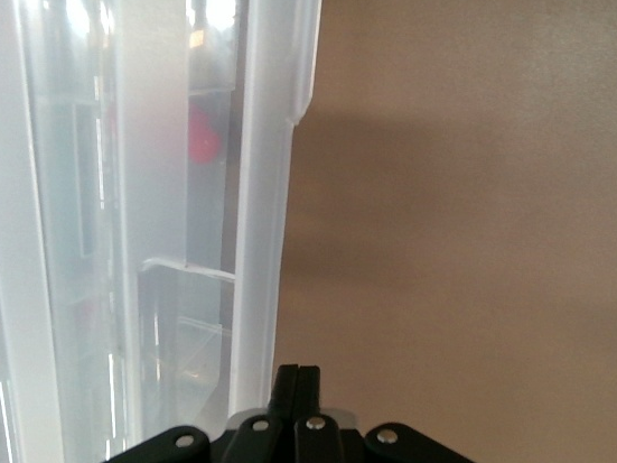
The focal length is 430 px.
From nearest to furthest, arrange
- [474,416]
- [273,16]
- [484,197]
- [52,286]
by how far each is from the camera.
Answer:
[273,16]
[52,286]
[484,197]
[474,416]

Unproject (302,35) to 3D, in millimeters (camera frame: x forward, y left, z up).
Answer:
(152, 2, 69)

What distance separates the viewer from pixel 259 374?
19.1 cm

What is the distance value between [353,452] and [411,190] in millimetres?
204

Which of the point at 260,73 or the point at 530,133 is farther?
the point at 530,133

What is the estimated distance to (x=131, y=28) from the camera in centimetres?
22.3

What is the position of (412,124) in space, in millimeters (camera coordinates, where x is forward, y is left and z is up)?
(276, -67, 69)

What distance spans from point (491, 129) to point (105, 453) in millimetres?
301

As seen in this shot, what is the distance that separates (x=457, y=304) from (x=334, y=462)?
0.751 feet

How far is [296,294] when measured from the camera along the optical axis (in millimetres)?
342

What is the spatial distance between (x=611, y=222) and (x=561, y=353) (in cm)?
9.5

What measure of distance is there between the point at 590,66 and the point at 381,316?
0.207m

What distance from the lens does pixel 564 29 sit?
0.767ft

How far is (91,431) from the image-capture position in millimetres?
248

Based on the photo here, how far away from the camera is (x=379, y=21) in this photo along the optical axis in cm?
26.5

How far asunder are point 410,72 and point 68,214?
211mm

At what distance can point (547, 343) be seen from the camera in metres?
0.286

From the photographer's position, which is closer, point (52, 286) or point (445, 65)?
point (52, 286)

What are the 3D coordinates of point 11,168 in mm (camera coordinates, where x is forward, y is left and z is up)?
(198, 133, 28)

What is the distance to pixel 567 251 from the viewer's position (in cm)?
26.6

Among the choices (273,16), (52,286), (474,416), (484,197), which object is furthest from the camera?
(474,416)

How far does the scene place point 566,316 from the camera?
277 millimetres
